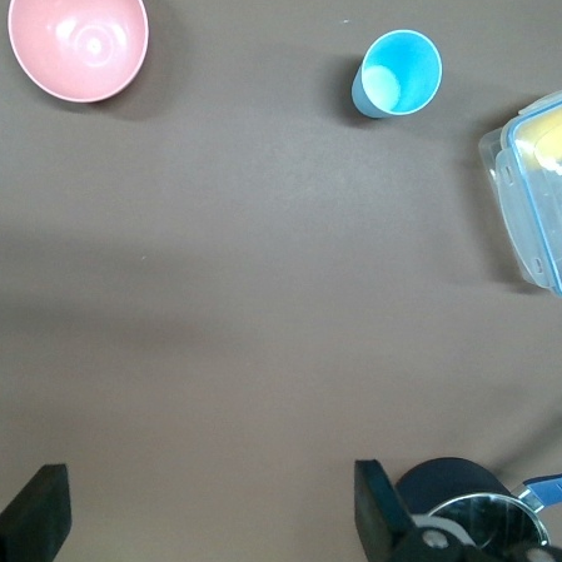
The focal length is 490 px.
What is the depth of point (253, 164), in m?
0.541
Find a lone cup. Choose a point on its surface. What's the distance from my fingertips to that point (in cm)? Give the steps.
Where the fingertips would meet: pixel (213, 467), depth: about 16.4 cm
Lone cup: pixel (396, 74), depth: about 51.8 cm
Forward = object depth - fingertip depth = 51.8 - 16.4 = 35.4 cm
Right of the fingertips: about 17.3 cm
Down from the fingertips: about -29.3 cm
Distance = sqrt(forward^2 + right^2 + down^2) = sqrt(35.4^2 + 17.3^2 + (-29.3)^2) = 49.1 cm
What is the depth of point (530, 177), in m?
0.500
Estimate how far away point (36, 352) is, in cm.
57.6
